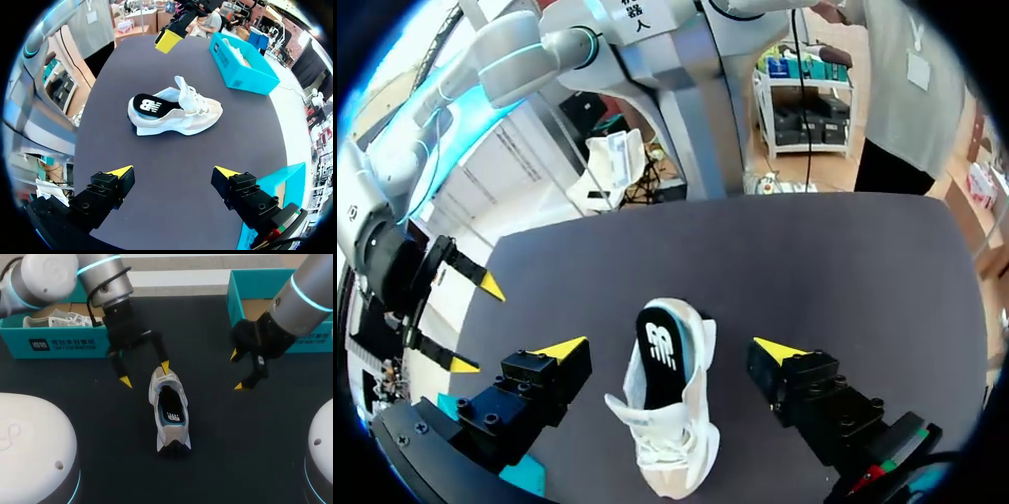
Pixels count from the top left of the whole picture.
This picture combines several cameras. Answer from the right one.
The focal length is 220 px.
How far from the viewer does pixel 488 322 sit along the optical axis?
50.5 centimetres

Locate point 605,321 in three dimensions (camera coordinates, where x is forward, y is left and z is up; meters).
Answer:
(0.391, 0.126, -0.129)

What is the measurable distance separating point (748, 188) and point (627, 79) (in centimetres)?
62.9

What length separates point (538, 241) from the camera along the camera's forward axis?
63.3cm

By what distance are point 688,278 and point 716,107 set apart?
51.9 cm

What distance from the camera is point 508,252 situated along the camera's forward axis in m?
0.680

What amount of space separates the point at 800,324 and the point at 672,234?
30.1 centimetres

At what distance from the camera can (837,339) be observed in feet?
0.808

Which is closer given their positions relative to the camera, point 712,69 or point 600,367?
point 600,367

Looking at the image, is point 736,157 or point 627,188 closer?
point 736,157

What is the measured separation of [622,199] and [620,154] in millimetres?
362

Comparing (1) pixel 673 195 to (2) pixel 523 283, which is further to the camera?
(1) pixel 673 195

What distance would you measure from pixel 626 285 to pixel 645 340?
195 mm

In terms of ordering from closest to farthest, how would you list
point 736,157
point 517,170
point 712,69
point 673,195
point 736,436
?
point 736,436, point 712,69, point 736,157, point 673,195, point 517,170

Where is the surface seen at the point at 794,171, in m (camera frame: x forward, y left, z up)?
(1.497, -0.958, 0.642)

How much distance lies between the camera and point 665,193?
132.1cm

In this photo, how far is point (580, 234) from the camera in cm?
56.8

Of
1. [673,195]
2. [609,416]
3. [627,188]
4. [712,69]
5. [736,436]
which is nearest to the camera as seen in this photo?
[736,436]

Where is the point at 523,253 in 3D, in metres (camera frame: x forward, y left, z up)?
(0.629, 0.502, -0.002)

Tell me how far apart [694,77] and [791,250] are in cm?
46.6

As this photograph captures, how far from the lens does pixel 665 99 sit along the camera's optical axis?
557 millimetres

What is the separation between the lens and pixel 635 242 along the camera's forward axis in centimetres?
48.3

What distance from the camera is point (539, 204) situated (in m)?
2.574
